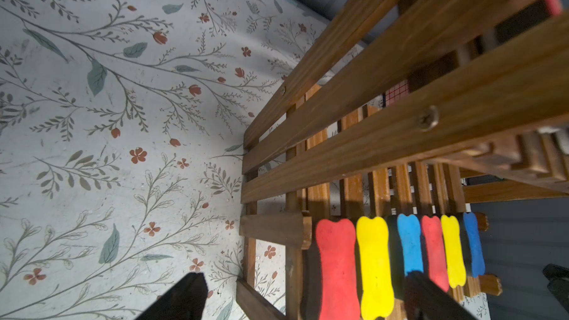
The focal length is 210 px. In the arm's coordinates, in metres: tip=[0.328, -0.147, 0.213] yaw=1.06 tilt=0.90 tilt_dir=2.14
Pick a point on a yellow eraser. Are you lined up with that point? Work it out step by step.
Yellow eraser: at (372, 228)
Spot straight below the gripper: (218, 249)
Error right in the image: about 0.087 m
Error up in the image: about 0.022 m
Image right, in the arm's axes = (cos(yaw), sin(yaw)) = (cos(1.06), sin(1.06)) = (0.489, 0.872)
Image up, in the arm's axes = (-sin(yaw), cos(yaw)) = (-0.872, 0.489)
Move = error right * image right + error up * image up = 0.087 * (0.489, 0.872) + 0.022 * (-0.872, 0.489) = (0.023, 0.087) m
Target = tip + move = (0.328, -0.147) + (0.023, 0.087) = (0.351, -0.060) m
Distance to move = sqrt(0.023^2 + 0.087^2) = 0.090 m
Lined up (within 0.02 m)? 0.090 >= 0.02, so no
